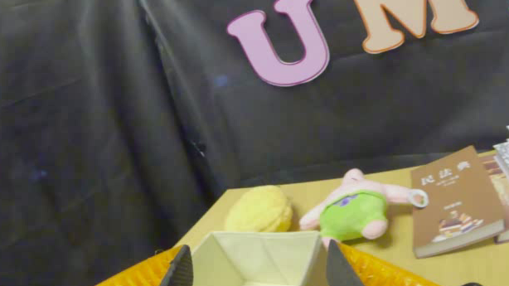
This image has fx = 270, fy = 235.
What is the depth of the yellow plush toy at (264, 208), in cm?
64.0
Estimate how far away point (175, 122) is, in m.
1.033
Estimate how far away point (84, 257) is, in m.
0.644
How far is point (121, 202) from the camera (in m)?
0.812
